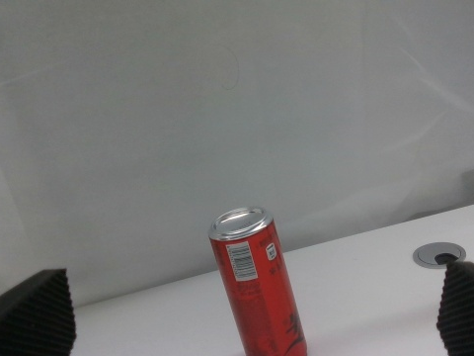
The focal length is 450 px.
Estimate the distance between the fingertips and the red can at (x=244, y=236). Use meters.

0.217m

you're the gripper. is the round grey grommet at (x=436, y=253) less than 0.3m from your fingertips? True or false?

false

